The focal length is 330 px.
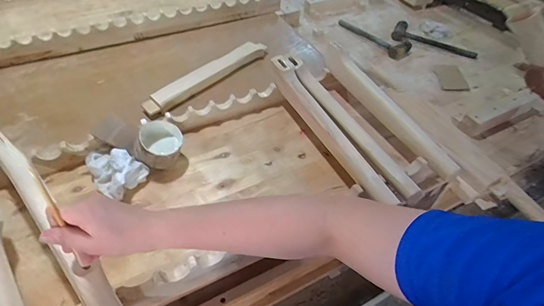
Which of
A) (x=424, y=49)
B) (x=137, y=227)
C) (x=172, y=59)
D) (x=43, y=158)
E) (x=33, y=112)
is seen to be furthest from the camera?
(x=424, y=49)

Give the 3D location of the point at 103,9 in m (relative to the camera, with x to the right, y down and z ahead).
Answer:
(-0.560, -0.477, 1.083)

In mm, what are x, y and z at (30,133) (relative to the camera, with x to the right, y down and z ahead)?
(-538, -44, 727)

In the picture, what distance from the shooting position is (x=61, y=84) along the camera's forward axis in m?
0.862

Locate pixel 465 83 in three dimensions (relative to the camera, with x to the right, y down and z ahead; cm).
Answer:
(67.9, -24.4, 114.2)

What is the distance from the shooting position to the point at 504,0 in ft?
4.583

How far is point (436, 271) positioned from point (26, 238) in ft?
1.972

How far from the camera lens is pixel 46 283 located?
48.7 cm

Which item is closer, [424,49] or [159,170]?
[159,170]

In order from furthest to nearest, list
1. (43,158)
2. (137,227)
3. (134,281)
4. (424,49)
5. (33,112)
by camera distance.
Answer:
(424,49)
(33,112)
(43,158)
(134,281)
(137,227)

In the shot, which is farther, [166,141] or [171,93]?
[171,93]

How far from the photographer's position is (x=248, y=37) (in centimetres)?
104.7

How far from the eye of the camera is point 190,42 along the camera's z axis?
3.320 feet

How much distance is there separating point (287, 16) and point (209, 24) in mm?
361

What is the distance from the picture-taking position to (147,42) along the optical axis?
3.248 ft

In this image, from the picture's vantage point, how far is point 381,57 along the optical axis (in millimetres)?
1255

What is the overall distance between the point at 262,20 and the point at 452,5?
1.009 metres

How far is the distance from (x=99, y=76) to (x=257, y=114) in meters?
0.467

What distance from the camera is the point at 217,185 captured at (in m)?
0.614

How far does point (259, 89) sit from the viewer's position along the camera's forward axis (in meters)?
0.773

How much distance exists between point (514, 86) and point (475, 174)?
60.8cm

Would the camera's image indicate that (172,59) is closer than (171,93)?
No

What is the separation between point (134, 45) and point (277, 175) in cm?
65.7
